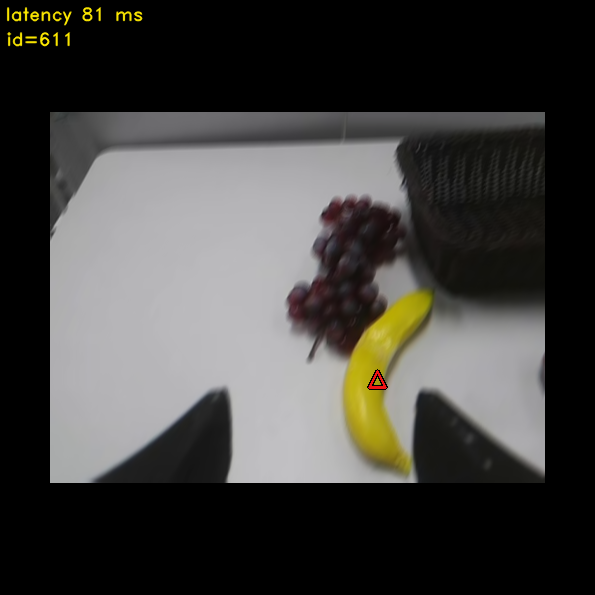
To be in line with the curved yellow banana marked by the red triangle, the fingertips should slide 5 centimeters right.
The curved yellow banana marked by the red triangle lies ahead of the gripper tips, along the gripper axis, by 21 centimeters.
